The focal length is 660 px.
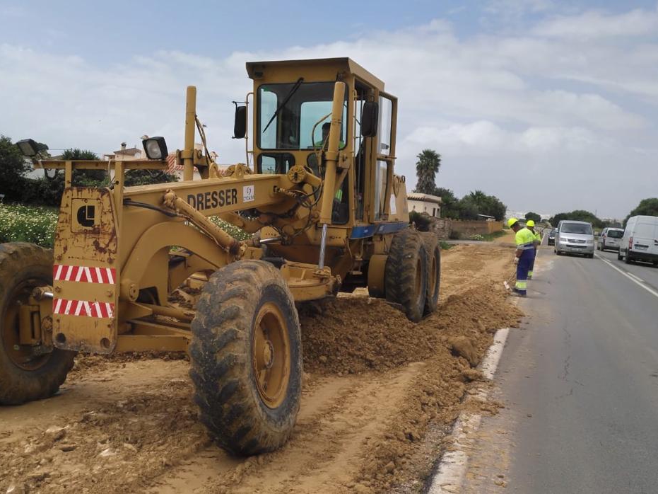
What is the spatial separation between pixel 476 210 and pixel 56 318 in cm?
7679

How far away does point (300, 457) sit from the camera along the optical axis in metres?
4.44

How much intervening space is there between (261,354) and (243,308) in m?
0.57

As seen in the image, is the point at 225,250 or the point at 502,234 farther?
the point at 502,234

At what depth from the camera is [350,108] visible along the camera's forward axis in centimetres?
750

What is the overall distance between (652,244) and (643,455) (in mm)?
24949

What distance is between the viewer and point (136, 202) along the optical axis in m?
4.52

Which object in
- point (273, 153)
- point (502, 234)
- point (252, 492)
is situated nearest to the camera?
point (252, 492)

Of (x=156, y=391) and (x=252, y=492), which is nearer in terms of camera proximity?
(x=252, y=492)

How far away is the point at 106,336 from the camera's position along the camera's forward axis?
425 centimetres

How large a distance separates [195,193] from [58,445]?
6.91 feet

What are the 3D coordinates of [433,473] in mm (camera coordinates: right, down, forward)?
(685, 1483, 4374)

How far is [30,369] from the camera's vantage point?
503 cm

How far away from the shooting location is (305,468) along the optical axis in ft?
13.9

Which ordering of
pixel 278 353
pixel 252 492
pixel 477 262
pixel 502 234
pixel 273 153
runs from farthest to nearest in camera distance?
pixel 502 234, pixel 477 262, pixel 273 153, pixel 278 353, pixel 252 492

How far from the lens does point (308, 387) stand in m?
6.17

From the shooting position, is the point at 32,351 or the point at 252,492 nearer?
the point at 252,492

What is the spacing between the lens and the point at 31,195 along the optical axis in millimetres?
23429

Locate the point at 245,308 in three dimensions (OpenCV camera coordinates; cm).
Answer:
(-52, 39, 411)

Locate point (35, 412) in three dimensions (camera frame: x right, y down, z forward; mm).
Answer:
(-2184, 1234, 4831)

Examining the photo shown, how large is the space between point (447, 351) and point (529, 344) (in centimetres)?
198

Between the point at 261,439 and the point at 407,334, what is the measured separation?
3.80 meters

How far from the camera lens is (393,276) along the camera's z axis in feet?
28.1
